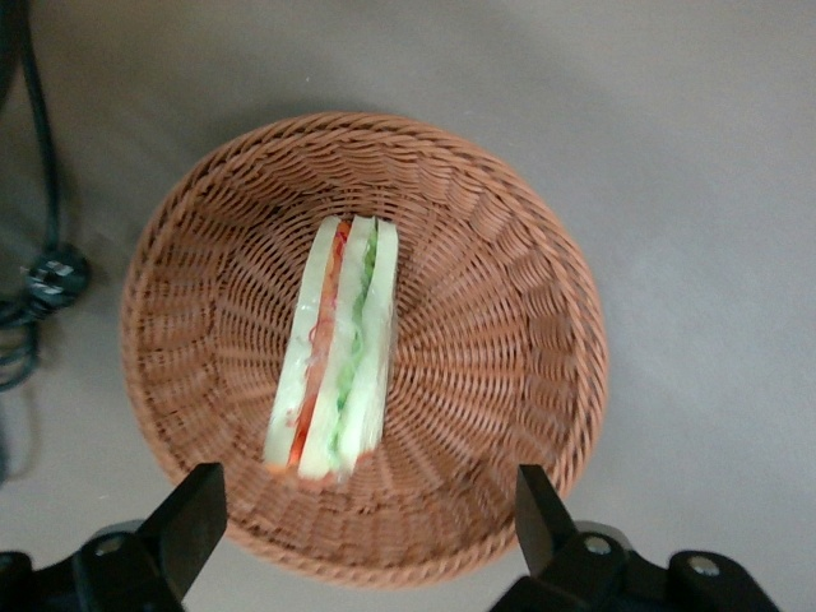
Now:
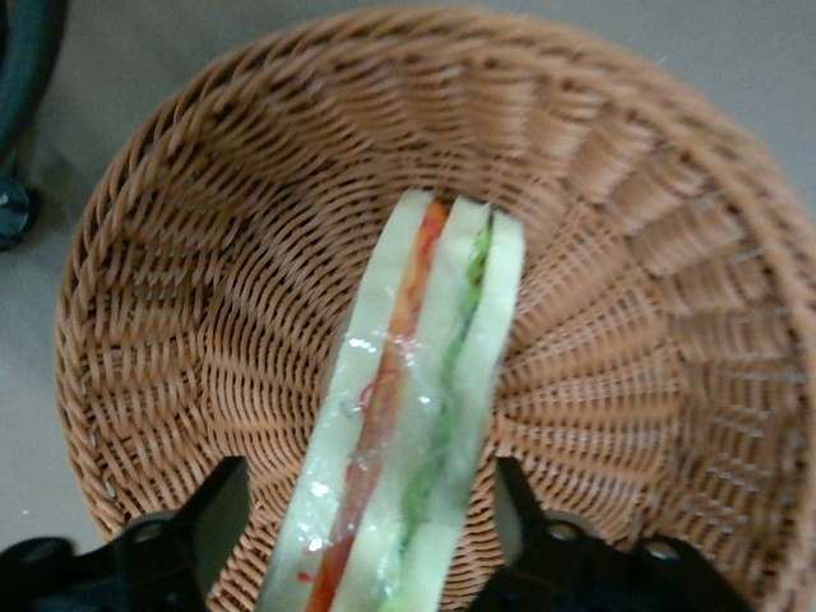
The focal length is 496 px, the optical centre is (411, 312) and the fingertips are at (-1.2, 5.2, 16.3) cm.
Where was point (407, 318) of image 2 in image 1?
[331, 289]
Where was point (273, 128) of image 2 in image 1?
[237, 194]
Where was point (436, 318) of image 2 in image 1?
[347, 286]
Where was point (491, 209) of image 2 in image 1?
[376, 220]
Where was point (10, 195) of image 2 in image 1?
[72, 266]
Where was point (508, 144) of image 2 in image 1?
[382, 178]
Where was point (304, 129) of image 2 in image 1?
[256, 191]
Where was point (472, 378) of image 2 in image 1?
[371, 315]
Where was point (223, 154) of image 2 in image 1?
[210, 215]
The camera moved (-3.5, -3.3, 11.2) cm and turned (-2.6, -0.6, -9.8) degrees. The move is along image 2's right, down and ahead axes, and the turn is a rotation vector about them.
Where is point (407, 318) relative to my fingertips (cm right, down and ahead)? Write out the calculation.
Match in image 1: (331, 289)
Lens distortion: small
With the camera's turn undone = (331, 289) rotated by (2.6, 0.6, 9.8) degrees = (343, 254)
Parallax in x = 343 − 407 = -64 px
Pixels from centre = 343 − 411 = -68 px
Depth = (focal length × move right − pixels from centre × move ahead) / parallax = (496 × (-3.5) − (-68) × 11.2) / (-64) = (-1736 − (-761.6)) / (-64) = -974.4 / (-64) = 15.2 cm
Right of the camera = (x − centre x) × depth / focal length = (407 − 411) × 15.2 / 496 = -0.1 cm
Down from the camera = (y − centre y) × depth / focal length = (318 − 312) × 15.2 / 496 = 0.2 cm
Offset = (right, down, depth) − fingertips = (-0.1, 0.2, 15.2) − (-1.2, 5.2, 16.3) = (1.1, -5.0, -1.1) cm
Between the fingers? no
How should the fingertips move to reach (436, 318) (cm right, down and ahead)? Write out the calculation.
Match in image 1: (347, 286)
Lens distortion: small
With the camera's turn undone = (347, 286) rotated by (2.6, 0.6, 9.8) degrees = (359, 253)
Parallax in x = 359 − 436 = -77 px
Pixels from centre = 359 − 411 = -52 px
Depth = (focal length × move right − pixels from centre × move ahead) / parallax = (496 × (-3.5) − (-52) × 11.2) / (-77) = (-1736 − (-582.4)) / (-77) = -1153.6 / (-77) = 15.0 cm
Right of the camera = (x − centre x) × depth / focal length = (436 − 411) × 15.0 / 496 = 0.8 cm
Down from the camera = (y − centre y) × depth / focal length = (318 − 312) × 15.0 / 496 = 0.2 cm
Offset = (right, down, depth) − fingertips = (0.8, 0.2, 15.0) − (-1.2, 5.2, 16.3) = (2.0, -5.0, -1.3) cm
Between the fingers? no
